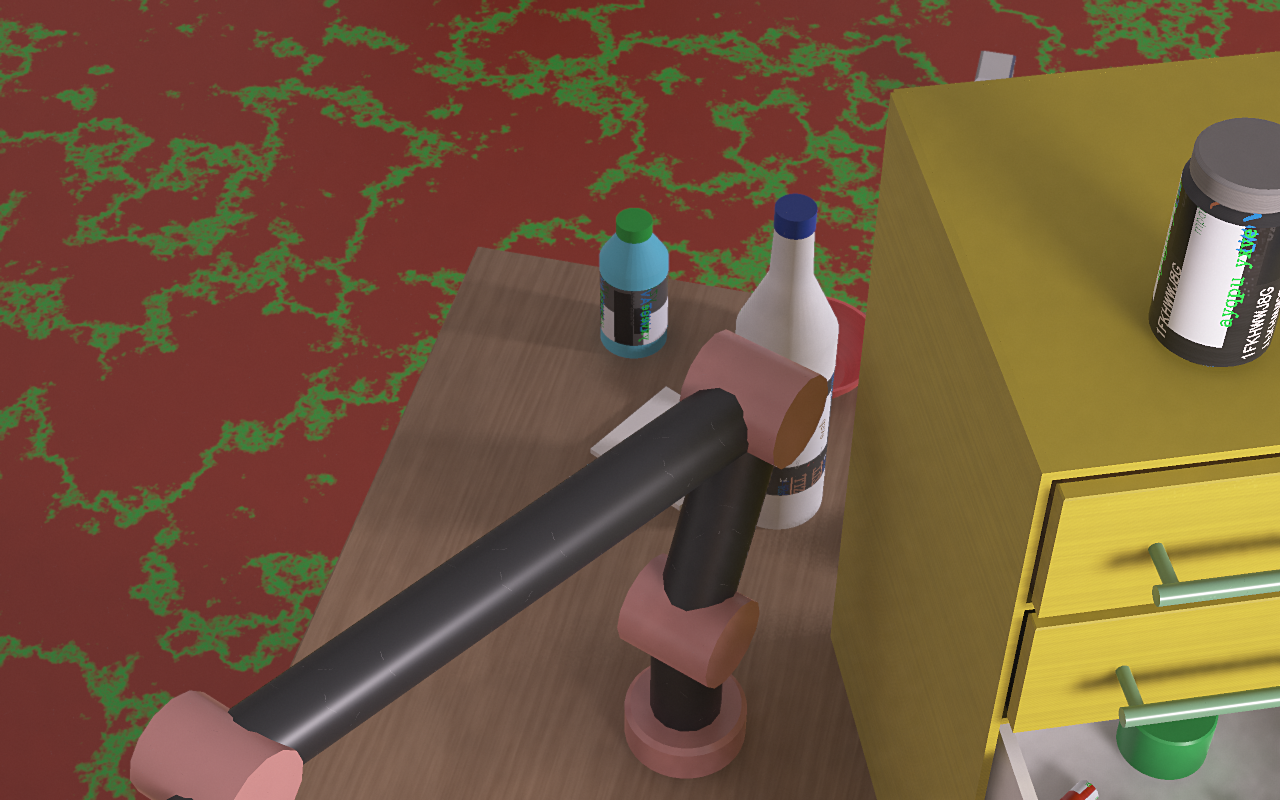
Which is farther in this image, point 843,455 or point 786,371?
point 843,455

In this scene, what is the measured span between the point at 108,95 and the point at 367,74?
0.406m

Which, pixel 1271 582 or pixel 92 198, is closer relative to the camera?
pixel 1271 582

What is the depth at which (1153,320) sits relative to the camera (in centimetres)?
110.7

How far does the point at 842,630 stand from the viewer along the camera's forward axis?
62.10 inches

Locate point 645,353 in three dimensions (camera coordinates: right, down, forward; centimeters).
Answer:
(0.5, -4.0, 183.1)

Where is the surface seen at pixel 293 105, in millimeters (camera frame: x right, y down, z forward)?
(-542, -461, 3367)

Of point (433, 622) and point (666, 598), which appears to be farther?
point (666, 598)

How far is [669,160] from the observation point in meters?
3.278

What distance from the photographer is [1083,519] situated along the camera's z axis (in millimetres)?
1060

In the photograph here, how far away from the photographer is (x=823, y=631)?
1.629m

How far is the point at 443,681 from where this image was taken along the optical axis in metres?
1.594

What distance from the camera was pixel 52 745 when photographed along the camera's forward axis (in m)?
2.522

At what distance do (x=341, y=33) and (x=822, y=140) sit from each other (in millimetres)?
813

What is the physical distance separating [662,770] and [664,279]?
1.464 feet

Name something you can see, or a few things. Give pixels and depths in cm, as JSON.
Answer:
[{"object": "jar", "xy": [1223, 248], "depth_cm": 104.0}]

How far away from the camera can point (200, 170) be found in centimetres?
325.5

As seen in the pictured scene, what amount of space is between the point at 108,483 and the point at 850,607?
5.008ft
